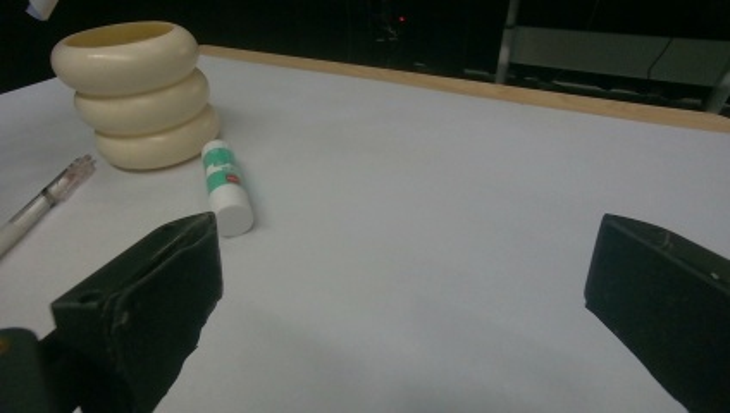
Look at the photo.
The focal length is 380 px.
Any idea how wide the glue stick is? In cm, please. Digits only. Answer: 2.2
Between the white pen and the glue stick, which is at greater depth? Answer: white pen
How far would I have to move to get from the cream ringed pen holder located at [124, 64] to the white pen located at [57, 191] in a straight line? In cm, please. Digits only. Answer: 11.4
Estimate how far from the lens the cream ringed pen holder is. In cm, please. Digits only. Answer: 25.9
